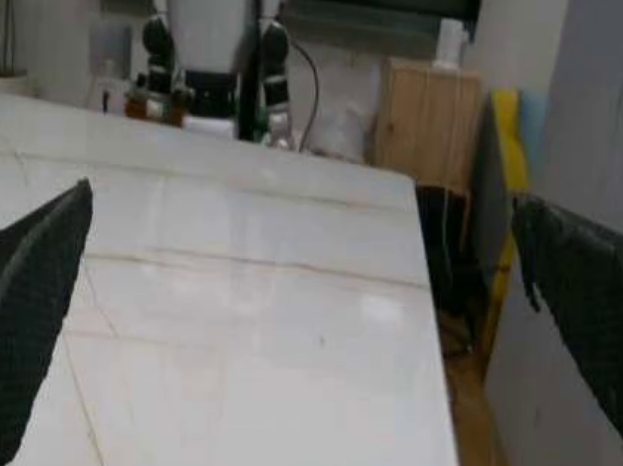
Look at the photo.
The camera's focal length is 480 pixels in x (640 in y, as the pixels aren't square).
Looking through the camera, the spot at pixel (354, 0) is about 2176 millimeters away.
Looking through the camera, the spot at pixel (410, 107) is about 2143 millimeters away.
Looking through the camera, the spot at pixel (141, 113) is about 1115 millimeters away.
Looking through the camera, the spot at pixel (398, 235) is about 682 millimeters away.
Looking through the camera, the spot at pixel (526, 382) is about 1503 millimeters away.
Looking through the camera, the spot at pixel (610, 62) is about 1228 millimeters away.
